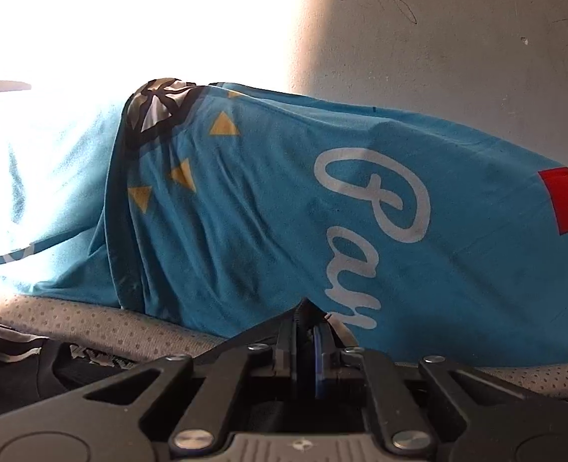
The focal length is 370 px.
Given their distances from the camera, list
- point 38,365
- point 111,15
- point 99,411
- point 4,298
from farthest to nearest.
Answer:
1. point 111,15
2. point 4,298
3. point 38,365
4. point 99,411

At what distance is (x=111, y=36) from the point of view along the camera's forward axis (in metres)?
0.300

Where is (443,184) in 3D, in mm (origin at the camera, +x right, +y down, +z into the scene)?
(110, -33, 241)

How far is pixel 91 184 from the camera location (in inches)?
9.57

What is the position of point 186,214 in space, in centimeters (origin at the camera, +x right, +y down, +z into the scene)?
(-6.4, -1.1, 24.0)

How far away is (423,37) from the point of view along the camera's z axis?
28.9 cm

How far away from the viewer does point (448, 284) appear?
0.790ft

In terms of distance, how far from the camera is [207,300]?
0.244 m

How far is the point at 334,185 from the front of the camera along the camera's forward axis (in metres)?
0.238

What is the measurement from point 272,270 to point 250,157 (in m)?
0.076

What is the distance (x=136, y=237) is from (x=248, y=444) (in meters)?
0.210

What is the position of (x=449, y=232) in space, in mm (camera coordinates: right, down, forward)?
(114, 0, 240)

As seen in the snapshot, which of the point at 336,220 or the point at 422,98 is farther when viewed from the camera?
the point at 422,98

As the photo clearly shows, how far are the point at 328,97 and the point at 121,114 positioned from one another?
176mm

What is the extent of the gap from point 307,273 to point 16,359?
202mm

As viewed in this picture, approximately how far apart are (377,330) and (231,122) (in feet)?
0.570

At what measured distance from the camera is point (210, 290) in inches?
9.52

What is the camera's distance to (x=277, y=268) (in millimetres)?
244

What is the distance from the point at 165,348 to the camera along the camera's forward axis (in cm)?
21.8

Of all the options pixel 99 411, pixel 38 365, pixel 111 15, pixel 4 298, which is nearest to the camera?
pixel 99 411

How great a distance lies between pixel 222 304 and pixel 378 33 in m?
0.263

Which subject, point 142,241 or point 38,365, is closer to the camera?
point 38,365

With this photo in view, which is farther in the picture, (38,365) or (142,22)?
(142,22)
